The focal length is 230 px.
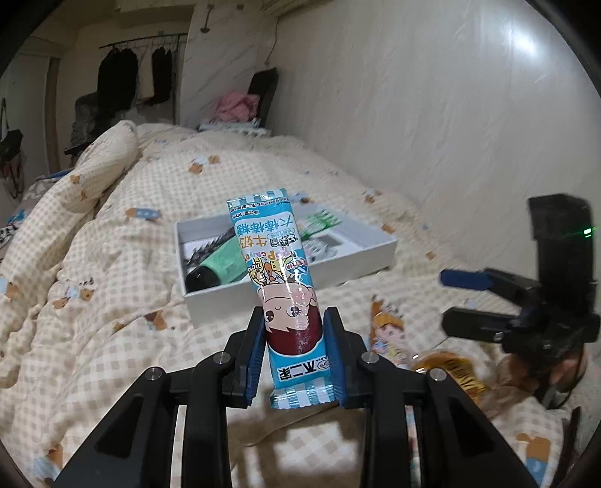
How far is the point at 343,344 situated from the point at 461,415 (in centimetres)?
5.6

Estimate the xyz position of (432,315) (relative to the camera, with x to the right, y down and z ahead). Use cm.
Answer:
(15.1, 6.5, 21.6)

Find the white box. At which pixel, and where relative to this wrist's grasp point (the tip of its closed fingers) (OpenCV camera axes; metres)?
[225, 301], offset (-0.060, 0.005, 0.062)

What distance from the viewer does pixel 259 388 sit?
0.441ft

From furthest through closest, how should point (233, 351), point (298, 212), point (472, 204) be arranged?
point (472, 204) → point (298, 212) → point (233, 351)

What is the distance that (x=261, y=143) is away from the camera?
1.068 m

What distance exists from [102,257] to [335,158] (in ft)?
3.396

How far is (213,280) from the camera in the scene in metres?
0.216

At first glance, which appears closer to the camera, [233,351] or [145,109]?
[233,351]

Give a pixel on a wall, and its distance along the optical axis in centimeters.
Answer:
[431, 112], 55.3 centimeters

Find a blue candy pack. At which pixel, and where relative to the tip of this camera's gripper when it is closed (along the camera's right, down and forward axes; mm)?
(280, 285), offset (-7, -20, -13)

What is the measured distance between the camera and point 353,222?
1.179 feet

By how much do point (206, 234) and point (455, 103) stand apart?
788mm

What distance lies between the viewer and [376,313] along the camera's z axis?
196mm

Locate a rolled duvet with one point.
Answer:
[101,161]

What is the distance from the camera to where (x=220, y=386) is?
0.066 meters

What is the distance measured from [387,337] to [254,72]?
225.8cm

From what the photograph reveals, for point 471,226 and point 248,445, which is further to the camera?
point 471,226

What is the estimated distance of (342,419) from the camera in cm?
12.0

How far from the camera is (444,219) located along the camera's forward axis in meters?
0.631

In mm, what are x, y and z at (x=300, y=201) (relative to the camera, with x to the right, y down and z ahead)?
(12, -110, 455)
